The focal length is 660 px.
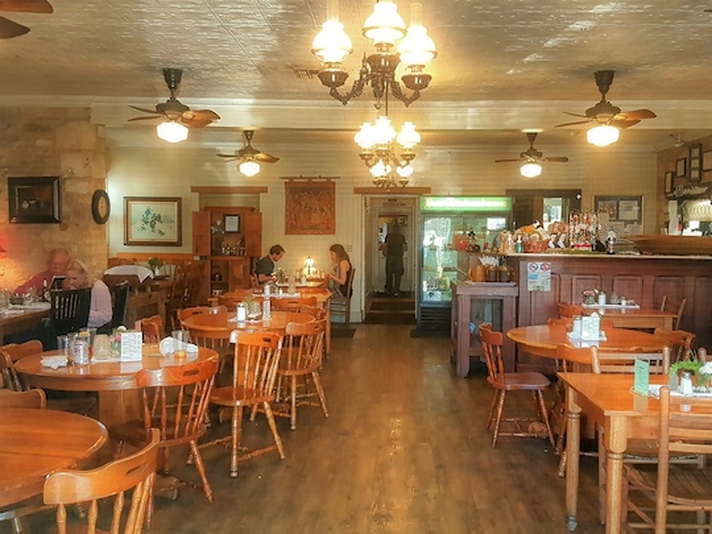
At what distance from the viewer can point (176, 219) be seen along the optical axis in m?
12.1

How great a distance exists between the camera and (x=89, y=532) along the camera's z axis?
210 centimetres

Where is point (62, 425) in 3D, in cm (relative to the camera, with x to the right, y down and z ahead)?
(-118, 64, 270)

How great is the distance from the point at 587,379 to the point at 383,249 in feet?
42.1

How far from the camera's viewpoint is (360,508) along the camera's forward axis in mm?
3891

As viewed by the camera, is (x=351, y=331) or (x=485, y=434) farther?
(x=351, y=331)

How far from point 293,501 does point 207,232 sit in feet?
27.0

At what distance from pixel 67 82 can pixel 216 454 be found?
4919mm

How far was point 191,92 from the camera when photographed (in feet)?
26.0

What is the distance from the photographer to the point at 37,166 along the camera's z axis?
8604 mm

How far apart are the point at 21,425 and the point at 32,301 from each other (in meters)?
4.70

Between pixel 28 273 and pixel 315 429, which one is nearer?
pixel 315 429

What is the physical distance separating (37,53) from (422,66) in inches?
172

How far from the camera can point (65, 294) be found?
646 cm

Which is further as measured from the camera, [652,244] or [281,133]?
[281,133]

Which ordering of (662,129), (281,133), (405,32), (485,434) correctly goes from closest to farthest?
1. (405,32)
2. (485,434)
3. (662,129)
4. (281,133)

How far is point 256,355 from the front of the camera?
16.4 feet

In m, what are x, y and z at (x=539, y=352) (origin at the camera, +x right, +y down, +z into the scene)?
(1.30, 0.61, 4.58)

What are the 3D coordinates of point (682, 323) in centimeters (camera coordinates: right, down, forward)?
(367, 64, 722)

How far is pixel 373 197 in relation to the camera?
12.4 metres

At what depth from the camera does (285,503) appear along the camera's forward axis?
3.97 metres

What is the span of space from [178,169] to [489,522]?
9.80m

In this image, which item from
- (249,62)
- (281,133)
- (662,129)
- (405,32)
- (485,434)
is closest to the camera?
(405,32)
